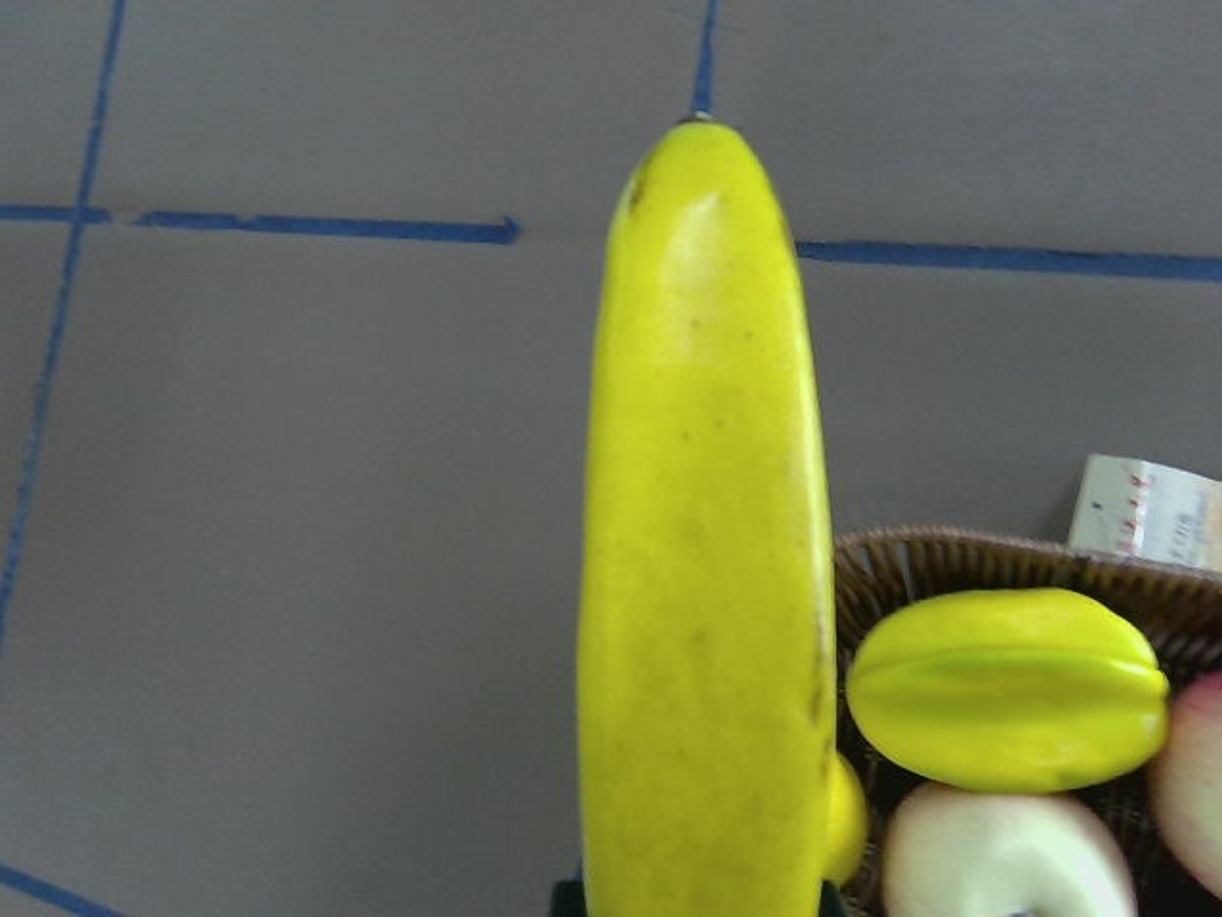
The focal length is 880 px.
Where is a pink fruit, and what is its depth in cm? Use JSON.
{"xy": [1186, 772], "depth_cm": 27.8}
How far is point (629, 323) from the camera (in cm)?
12.3
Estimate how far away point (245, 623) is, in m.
0.484
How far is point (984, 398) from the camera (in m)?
0.376
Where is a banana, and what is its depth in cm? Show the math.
Position in the image: (707, 663)
Edge pixels: (585, 516), (827, 516)
Span in the image = 827 - 585 = 242 px
Actual span: about 3.2 cm
Distance = focal length * actual span / span in the image = 880 * 3.2 / 242 = 11.6 cm
